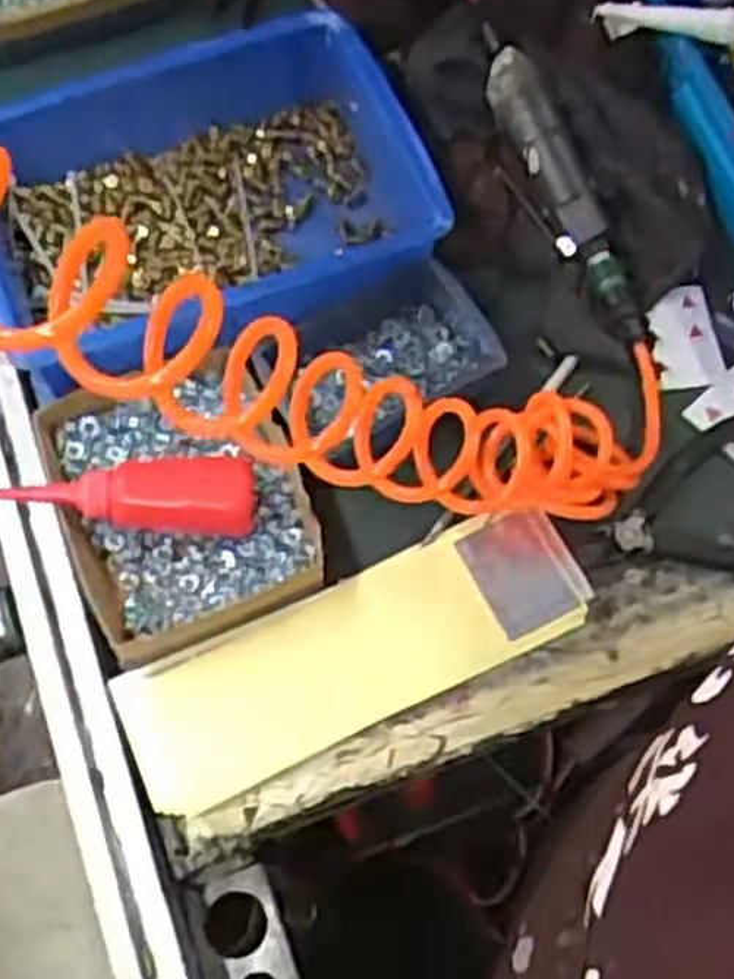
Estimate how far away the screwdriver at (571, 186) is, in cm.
77.0
